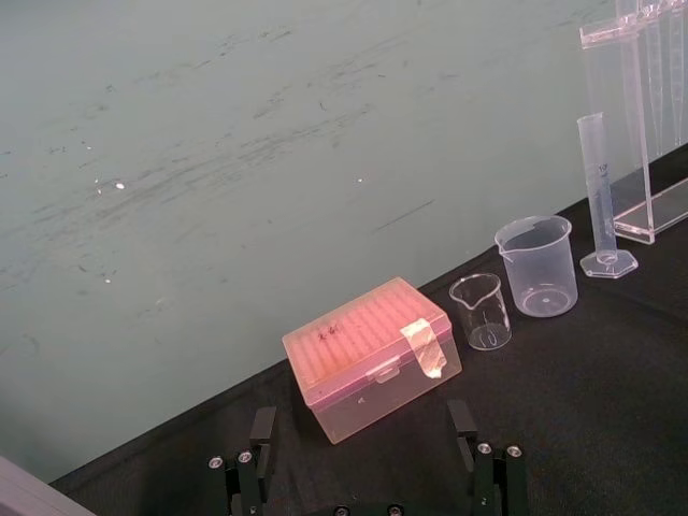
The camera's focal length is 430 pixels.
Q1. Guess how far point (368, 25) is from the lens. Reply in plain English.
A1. In this image, the depth of point (368, 25) is roughly 0.599 metres.

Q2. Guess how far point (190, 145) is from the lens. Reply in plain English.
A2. In this image, the depth of point (190, 145) is roughly 0.583 metres.

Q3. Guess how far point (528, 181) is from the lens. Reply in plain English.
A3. In this image, the depth of point (528, 181) is roughly 0.757 metres.

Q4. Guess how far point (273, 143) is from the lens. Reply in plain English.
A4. In this image, the depth of point (273, 143) is roughly 0.612 metres.

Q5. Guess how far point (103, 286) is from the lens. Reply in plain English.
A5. In this image, the depth of point (103, 286) is roughly 0.609 metres.

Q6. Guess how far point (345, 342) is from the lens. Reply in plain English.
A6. In this image, the depth of point (345, 342) is roughly 0.347 metres.

